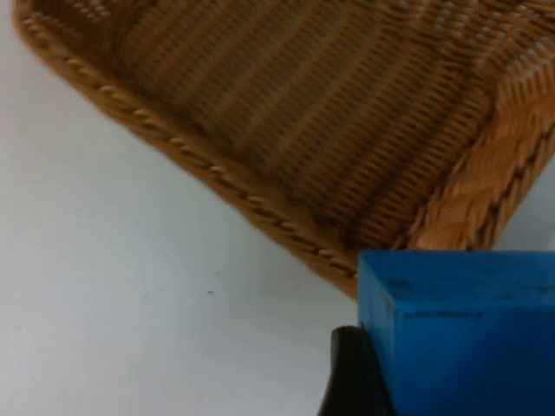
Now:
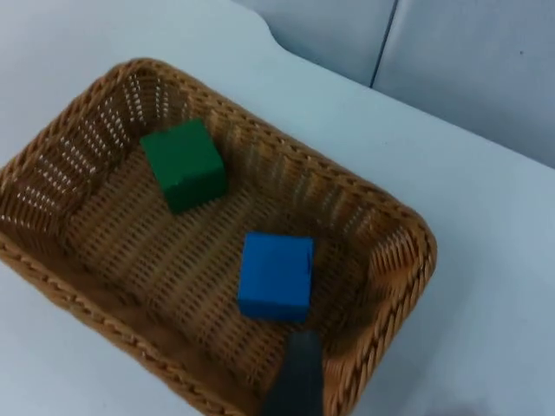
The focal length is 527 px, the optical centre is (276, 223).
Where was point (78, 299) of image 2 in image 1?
[140, 112]
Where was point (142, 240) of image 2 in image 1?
[212, 62]
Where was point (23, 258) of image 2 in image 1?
[73, 60]
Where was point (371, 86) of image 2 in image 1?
out of view
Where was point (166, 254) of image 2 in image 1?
[240, 80]
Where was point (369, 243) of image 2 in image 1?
[503, 61]
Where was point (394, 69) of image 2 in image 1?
out of view
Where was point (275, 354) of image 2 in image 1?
[373, 200]
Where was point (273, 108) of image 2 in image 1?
out of view
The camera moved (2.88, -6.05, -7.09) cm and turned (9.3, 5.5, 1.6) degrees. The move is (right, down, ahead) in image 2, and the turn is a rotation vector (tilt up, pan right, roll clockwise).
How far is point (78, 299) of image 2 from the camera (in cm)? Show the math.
In image 1: (140, 112)
Lens distortion: small
Corrected for the turn = (140, 112) rotated by (-9.3, -5.5, -1.6) degrees = (86, 202)
Shift in y = 202 - 299 = -97 px
Pixels from centre = 202 - 223 = -21 px
Depth = (focal length · move down - pixels from centre · move ahead) / shift = (527 · (-6.05) - (-21) · (-7.09)) / (-97) = (-3188.35 - 148.89) / (-97) = -3337.24 / (-97) = 34.4 cm
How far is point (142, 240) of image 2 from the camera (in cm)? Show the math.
In image 1: (212, 62)
Lens distortion: small
Corrected for the turn = (212, 62) rotated by (-9.3, -5.5, -1.6) degrees = (160, 153)
Shift in y = 153 - 240 = -87 px
Pixels from centre = 153 - 223 = -70 px
Depth = (focal length · move down - pixels from centre · move ahead) / shift = (527 · (-6.05) - (-70) · (-7.09)) / (-87) = (-3188.35 - 496.3) / (-87) = -3684.65 / (-87) = 42.4 cm
